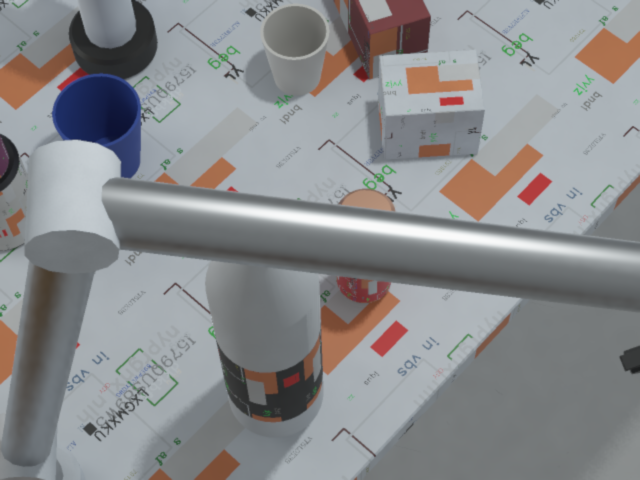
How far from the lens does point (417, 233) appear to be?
761 mm

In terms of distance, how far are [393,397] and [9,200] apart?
398mm

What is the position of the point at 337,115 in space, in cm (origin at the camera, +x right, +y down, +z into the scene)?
(1.8, -12.8, 139.3)

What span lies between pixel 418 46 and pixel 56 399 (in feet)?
1.941

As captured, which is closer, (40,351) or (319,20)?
(40,351)

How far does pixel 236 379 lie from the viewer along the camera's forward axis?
1132mm

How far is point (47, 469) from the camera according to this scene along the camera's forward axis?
1104mm

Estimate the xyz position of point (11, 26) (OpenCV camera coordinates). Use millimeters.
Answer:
(-330, -228, 1453)

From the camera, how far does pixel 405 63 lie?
1.323 metres

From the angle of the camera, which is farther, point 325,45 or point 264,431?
point 325,45

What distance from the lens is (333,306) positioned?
4.240 ft

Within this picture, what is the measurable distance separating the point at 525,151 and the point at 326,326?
278 millimetres

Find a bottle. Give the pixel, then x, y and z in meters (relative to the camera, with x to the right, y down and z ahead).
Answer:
(268,344), at (-0.040, 0.080, 1.046)

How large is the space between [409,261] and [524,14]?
752 mm

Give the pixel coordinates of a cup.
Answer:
(295,40)

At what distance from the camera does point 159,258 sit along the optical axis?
1.320 m

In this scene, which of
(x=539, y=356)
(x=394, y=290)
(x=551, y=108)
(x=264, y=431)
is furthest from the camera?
(x=539, y=356)

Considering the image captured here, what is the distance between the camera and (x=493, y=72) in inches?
55.69

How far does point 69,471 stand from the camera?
1184mm
